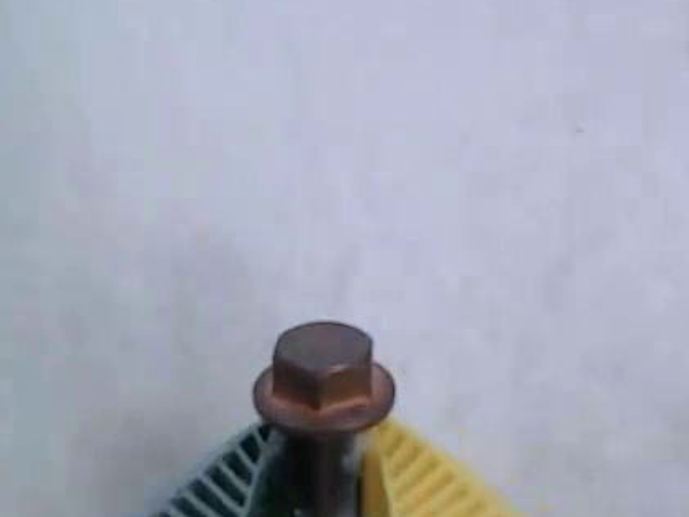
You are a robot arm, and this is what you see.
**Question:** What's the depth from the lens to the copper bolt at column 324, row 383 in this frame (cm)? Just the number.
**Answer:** 10.3

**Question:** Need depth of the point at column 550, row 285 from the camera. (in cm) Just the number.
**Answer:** 16.1

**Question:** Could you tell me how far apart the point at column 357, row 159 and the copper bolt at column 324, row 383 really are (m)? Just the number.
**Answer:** 0.078

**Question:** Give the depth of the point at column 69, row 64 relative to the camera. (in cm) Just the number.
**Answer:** 17.5

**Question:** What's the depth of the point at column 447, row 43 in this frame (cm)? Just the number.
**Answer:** 17.7

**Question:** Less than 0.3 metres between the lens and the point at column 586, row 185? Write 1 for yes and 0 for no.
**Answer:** 1

